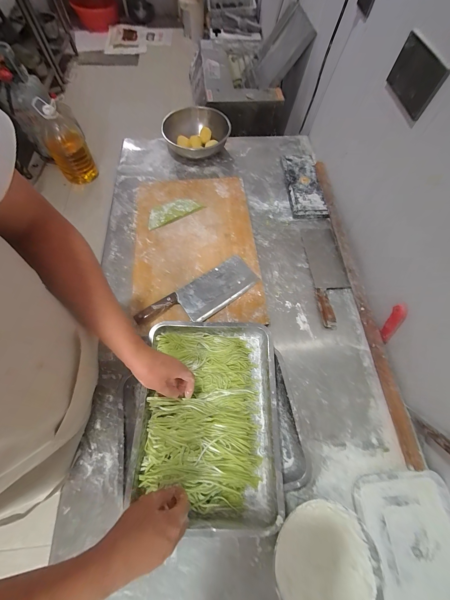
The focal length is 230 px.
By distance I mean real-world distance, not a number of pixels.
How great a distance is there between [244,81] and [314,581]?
1981 millimetres

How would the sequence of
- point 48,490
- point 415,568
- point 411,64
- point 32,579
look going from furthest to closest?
point 411,64 > point 415,568 > point 48,490 > point 32,579

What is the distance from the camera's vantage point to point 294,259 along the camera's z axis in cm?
75.0

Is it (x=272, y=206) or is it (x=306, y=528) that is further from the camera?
(x=272, y=206)

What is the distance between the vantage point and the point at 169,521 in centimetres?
32.5

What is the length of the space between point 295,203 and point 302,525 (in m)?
0.87

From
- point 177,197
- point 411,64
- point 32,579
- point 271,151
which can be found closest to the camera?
point 32,579

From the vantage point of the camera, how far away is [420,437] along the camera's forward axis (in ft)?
1.86

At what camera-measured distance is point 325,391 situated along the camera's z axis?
58.3cm

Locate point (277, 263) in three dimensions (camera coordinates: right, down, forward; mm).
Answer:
(167, -116, 740)

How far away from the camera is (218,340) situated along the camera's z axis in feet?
1.82

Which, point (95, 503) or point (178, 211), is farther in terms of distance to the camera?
point (178, 211)

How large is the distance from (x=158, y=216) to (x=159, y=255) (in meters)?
0.16

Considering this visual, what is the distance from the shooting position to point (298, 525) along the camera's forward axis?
450mm

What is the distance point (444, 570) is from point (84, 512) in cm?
73.9

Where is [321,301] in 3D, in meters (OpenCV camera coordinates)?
(0.278, 0.004, 0.671)

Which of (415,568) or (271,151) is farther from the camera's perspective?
(271,151)

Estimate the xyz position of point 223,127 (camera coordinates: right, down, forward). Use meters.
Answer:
(-0.006, -0.715, 0.958)

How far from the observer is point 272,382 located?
50.4cm

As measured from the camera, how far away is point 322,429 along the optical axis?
1.808ft

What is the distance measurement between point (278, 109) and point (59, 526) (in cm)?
158.2

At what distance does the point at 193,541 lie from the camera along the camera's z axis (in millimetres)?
457

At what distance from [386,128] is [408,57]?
0.25 metres
